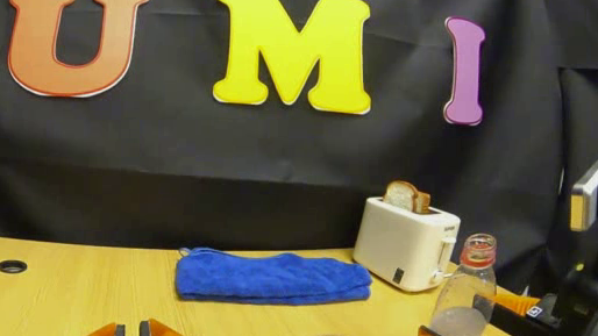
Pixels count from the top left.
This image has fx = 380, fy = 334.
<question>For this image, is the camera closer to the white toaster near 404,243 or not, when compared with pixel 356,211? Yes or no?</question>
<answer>yes</answer>
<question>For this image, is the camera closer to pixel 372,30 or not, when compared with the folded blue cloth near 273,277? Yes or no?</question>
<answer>no</answer>
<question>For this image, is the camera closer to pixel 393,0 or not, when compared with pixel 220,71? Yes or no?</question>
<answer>no</answer>
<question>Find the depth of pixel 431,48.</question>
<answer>84.5 cm</answer>
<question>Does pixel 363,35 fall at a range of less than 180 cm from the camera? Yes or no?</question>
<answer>yes</answer>
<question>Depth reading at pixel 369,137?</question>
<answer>80.5 cm</answer>
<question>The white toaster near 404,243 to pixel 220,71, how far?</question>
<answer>50.8 cm</answer>
